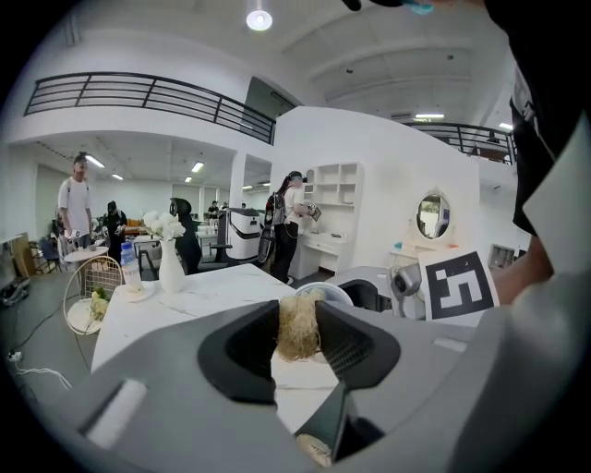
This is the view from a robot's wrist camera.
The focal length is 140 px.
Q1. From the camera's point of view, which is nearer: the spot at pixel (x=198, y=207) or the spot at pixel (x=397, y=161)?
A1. the spot at pixel (x=397, y=161)

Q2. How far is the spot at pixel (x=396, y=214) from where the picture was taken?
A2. ~1.70 m

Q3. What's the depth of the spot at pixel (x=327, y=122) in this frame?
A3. ~2.26 m

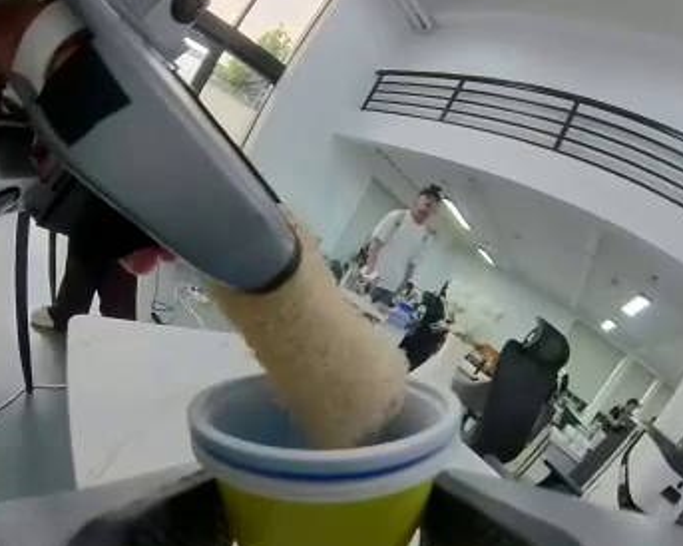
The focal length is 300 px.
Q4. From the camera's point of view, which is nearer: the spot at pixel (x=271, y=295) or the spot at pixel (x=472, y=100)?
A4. the spot at pixel (x=271, y=295)

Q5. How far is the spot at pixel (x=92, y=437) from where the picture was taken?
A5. ~0.21 m

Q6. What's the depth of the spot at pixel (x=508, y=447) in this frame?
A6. ~1.12 m

